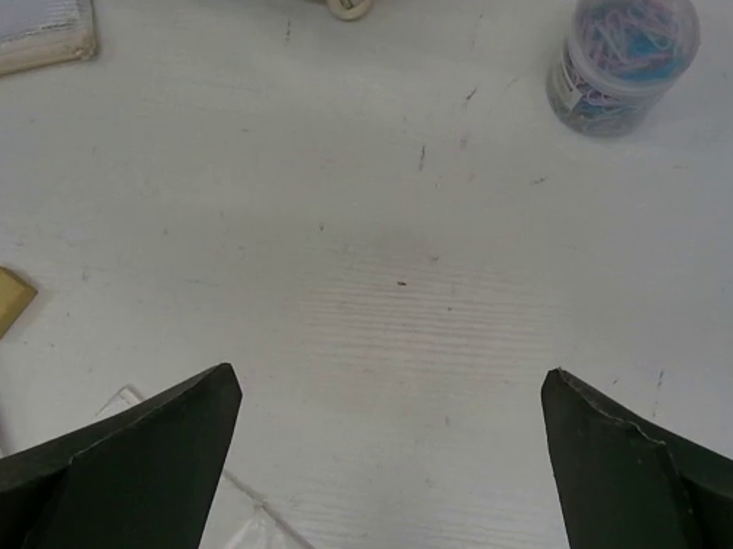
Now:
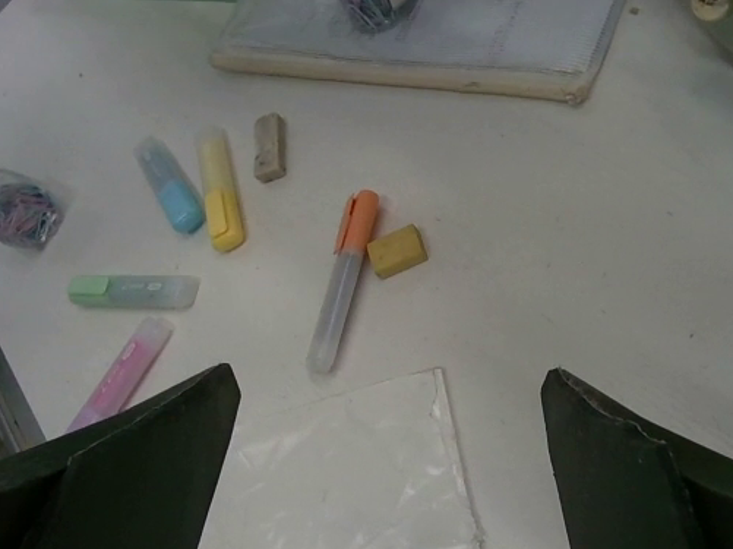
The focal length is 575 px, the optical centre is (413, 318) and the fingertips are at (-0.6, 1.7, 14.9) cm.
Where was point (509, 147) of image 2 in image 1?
[48, 131]
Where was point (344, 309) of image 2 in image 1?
out of view
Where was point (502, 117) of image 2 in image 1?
[18, 101]
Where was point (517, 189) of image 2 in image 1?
[86, 172]
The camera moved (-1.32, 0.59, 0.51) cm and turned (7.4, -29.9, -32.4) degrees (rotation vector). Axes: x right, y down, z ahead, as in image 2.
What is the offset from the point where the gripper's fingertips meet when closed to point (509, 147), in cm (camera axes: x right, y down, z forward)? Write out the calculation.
In image 1: (48, 131)
Lens distortion: small, but the point shifts too little to triangulate reliably
Estimated depth ≈ 35.6 cm
Right of the camera = (x - centre x) × depth / focal length = (509 - 413) × 35.6 / 575 = 5.9 cm
Down from the camera = (y - centre y) × depth / focal length = (147 - 318) × 35.6 / 575 = -10.6 cm
From the fingertips = (right, down, depth) - fingertips = (5.9, -10.6, 35.6) - (-0.6, 1.7, 14.9) = (6.5, -12.3, 20.7) cm
Is that point where the fingertips would close? no
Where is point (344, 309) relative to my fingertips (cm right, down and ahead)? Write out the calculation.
In image 1: out of view, so can't triangulate
Estimated depth ≈ 34.7 cm
Right of the camera = (x - centre x) × depth / focal length = (344 - 413) × 34.7 / 575 = -4.2 cm
Down from the camera = (y - centre y) × depth / focal length = (309 - 318) × 34.7 / 575 = -0.5 cm
From the fingertips = (right, down, depth) - fingertips = (-4.2, -0.5, 34.7) - (-0.6, 1.7, 14.9) = (-3.6, -2.2, 19.8) cm
Is that point where the fingertips would close? no
